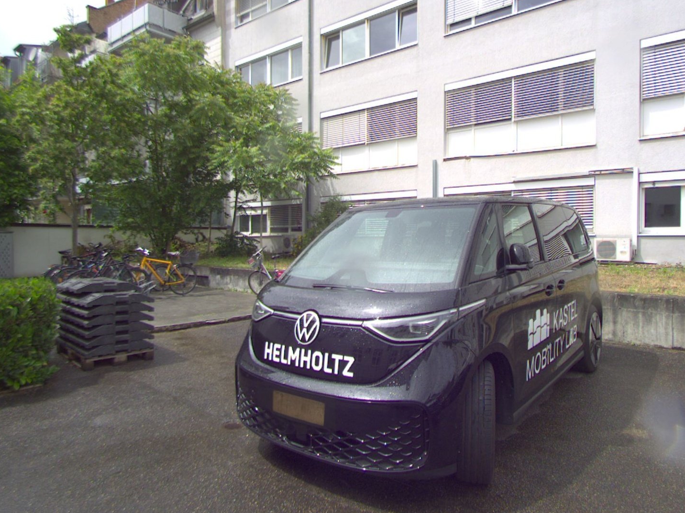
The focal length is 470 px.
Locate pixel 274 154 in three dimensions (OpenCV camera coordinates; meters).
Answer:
(-2.10, -3.07, 14.74)

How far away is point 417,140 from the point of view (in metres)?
14.9

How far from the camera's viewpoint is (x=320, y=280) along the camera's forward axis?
143 inches

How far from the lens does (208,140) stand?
46.3 ft

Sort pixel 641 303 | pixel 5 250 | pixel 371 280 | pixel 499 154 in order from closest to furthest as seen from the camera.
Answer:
1. pixel 371 280
2. pixel 641 303
3. pixel 499 154
4. pixel 5 250

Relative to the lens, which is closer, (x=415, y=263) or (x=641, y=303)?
(x=415, y=263)

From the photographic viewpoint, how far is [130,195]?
14.9m

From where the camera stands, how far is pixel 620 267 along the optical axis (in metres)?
10.1

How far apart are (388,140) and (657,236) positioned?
8389 mm

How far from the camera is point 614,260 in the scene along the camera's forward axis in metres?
11.1

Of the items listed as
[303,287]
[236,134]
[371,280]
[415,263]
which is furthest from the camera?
[236,134]

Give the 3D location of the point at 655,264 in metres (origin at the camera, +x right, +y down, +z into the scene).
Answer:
(7.01, 0.16, 10.41)

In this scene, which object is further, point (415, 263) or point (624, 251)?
point (624, 251)

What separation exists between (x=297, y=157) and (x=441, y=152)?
14.5ft

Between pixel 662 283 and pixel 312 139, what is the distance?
35.2 feet

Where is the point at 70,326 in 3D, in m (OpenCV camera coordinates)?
(-3.35, 0.83, 6.01)

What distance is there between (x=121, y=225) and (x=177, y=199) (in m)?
2.00

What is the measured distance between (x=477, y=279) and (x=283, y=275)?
167 centimetres

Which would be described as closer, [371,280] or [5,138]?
[371,280]

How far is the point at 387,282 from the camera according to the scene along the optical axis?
3.13 m

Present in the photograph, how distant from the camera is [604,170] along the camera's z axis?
37.5 feet

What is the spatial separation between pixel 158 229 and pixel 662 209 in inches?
550

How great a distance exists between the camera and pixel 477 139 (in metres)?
13.8
